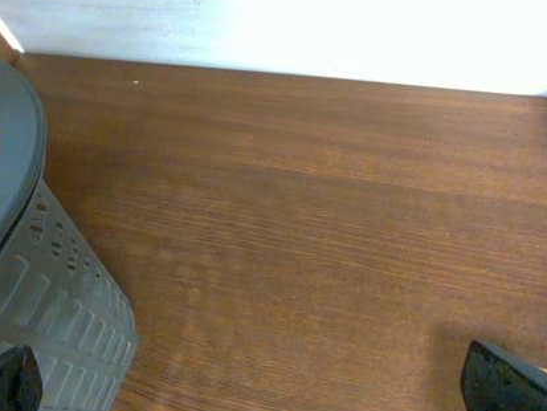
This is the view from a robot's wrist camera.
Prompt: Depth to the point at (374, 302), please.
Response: Roughly 415 mm from the viewpoint.

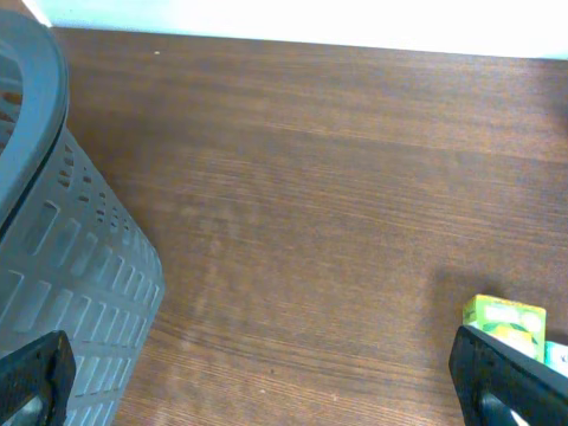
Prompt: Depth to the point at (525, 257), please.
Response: Roughly 396 mm from the viewpoint.

